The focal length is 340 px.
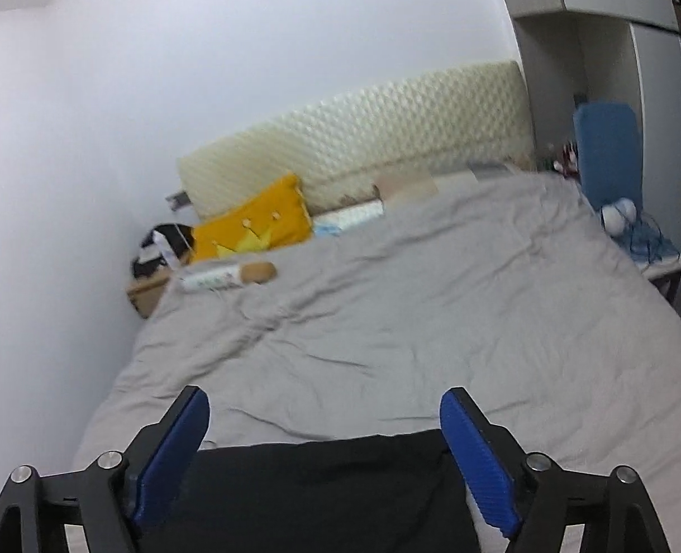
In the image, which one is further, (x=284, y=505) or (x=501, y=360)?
(x=501, y=360)

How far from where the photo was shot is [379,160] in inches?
59.88

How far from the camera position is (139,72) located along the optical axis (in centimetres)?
135.8

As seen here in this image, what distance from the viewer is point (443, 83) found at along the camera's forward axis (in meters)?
1.30

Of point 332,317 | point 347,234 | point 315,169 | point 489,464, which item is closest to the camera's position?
point 489,464

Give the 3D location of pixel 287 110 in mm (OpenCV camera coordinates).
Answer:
(-239, -784, 1481)

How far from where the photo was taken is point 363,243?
1.21m

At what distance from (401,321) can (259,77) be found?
129.8 cm

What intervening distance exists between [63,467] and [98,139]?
5.775 ft

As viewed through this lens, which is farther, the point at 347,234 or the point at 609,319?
the point at 347,234

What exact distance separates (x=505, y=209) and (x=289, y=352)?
0.89m

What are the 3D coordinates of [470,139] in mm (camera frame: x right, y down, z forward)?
(598, -630, 1420)

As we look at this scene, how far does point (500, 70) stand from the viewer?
1.24 meters

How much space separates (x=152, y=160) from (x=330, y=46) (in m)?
1.12

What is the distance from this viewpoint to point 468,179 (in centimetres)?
129.4

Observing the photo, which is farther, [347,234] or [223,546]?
[347,234]

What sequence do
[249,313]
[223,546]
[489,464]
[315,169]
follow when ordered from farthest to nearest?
[315,169]
[249,313]
[223,546]
[489,464]

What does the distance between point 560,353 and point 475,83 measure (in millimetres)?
1222

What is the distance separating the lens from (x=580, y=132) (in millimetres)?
978

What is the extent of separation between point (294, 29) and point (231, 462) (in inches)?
65.41

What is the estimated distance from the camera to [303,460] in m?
0.57

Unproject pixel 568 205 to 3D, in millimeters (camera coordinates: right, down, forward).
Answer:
(838, -273, 1048)

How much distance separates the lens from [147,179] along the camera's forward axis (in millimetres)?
1700
